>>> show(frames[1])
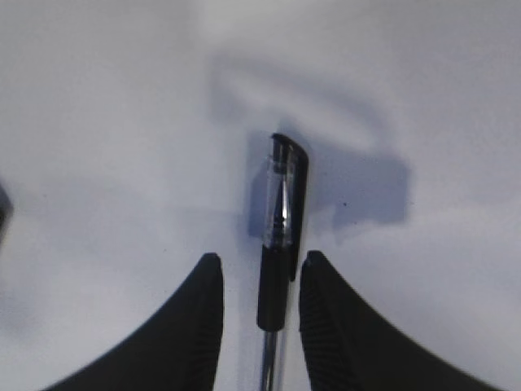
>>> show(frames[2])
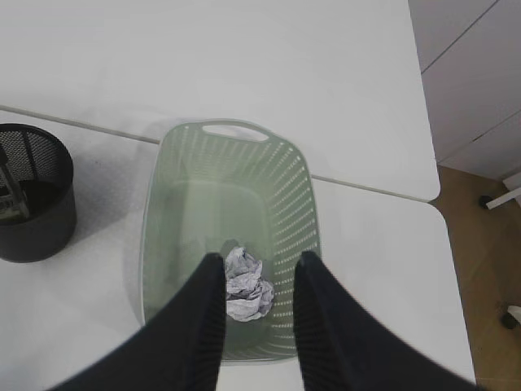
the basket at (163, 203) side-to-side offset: 10 cm left
